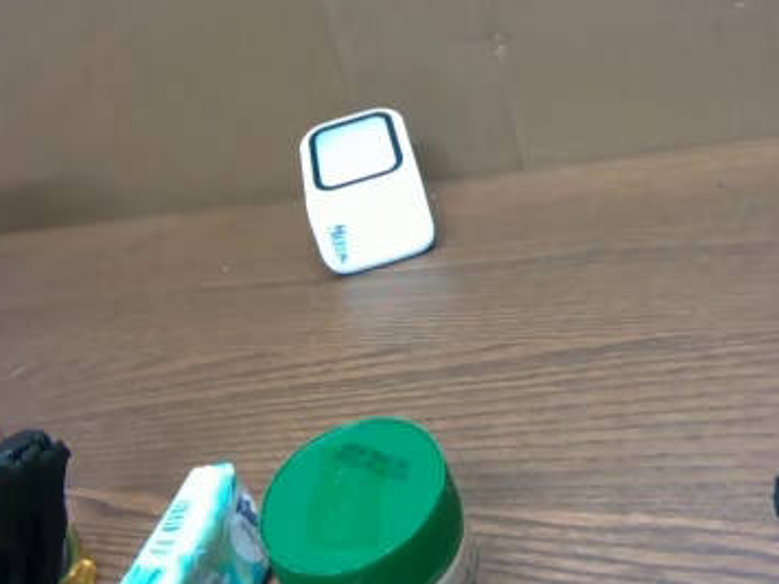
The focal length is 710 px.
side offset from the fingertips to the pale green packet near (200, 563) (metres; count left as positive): 0.094
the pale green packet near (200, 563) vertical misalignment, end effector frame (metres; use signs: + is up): -0.168
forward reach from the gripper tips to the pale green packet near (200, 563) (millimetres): 121
